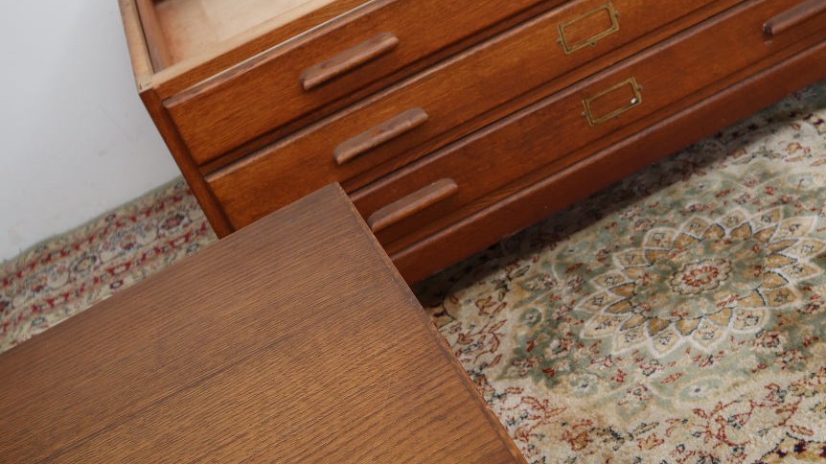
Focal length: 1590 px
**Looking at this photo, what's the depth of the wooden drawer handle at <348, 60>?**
1.76 m.

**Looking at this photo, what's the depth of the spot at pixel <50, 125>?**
2.46 m.

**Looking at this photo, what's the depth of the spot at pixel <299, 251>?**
1.46 m.

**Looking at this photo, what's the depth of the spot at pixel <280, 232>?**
1.50 m.

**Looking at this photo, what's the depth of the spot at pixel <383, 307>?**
1.36 m.

